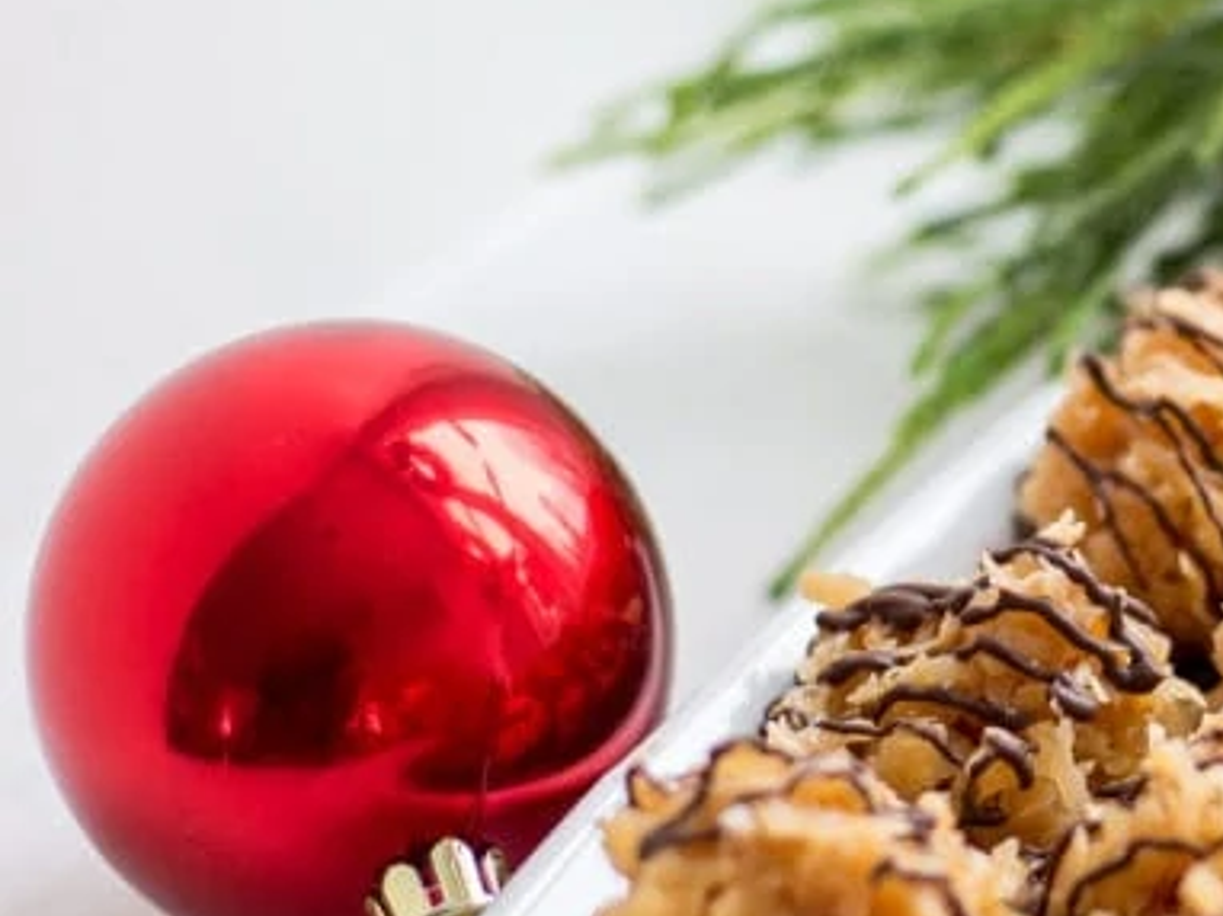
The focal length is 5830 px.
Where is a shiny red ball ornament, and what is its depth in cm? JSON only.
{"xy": [337, 626], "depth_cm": 54.6}
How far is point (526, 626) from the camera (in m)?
0.56
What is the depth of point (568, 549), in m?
0.56
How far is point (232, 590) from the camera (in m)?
0.54
